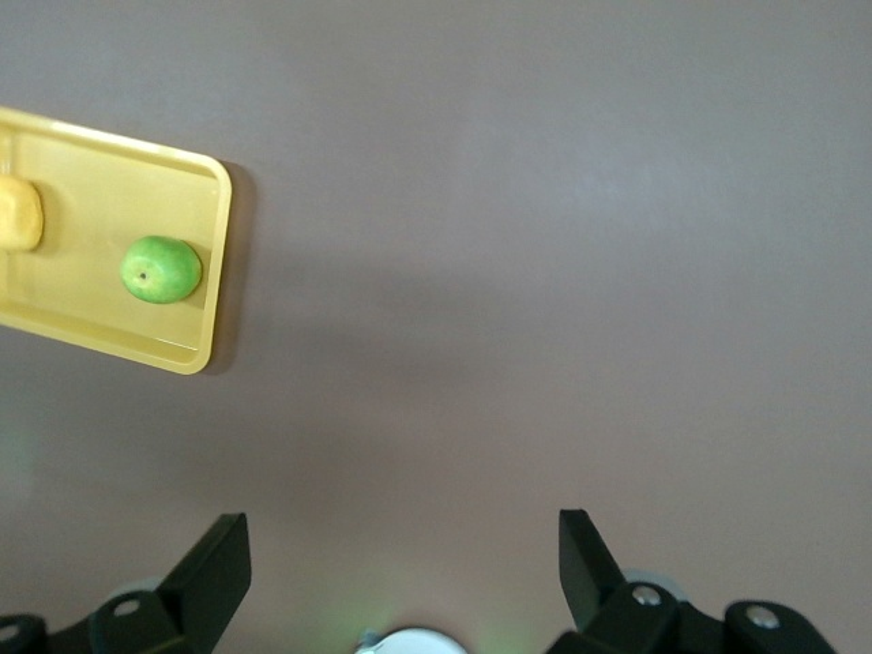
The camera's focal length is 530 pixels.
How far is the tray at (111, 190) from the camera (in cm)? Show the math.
True size: about 26.5 cm
Edges: (78, 344), (127, 138)
Size in pixels = sqrt((127 - 78)^2 + (344 - 138)^2) = 212 px
Depth = focal length * true size / size in pixels = 530 * 26.5 / 212 = 66.2 cm
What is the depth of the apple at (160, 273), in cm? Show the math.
True size: about 7.5 cm
Edges: (160, 236), (160, 303)
Size in pixels = 303 - 236 = 67 px
Depth = focal length * true size / size in pixels = 530 * 7.5 / 67 = 59.3 cm
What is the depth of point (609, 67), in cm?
52.9
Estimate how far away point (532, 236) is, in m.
0.575
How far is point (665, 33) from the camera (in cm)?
51.5
